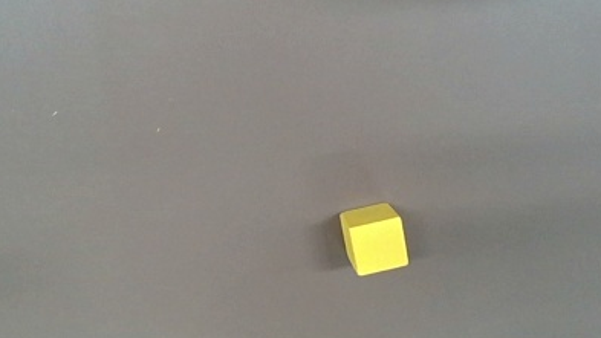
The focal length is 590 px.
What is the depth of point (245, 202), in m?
0.587
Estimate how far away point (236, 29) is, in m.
0.550
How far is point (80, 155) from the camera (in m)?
0.572
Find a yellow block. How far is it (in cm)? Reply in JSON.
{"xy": [375, 245], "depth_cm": 54.9}
